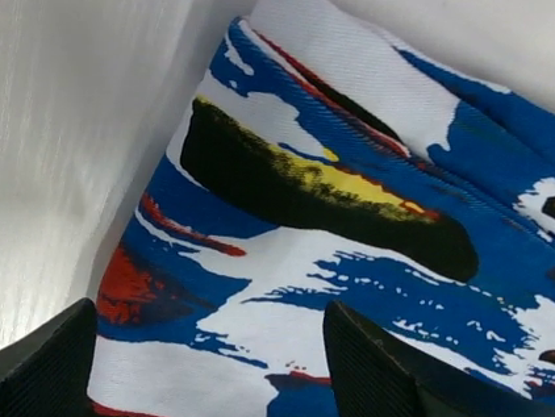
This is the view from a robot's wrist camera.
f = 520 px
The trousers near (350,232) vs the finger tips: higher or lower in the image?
higher
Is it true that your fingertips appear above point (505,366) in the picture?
yes
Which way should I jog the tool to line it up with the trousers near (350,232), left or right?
right
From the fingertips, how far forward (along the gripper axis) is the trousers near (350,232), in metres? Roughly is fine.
0.04 metres
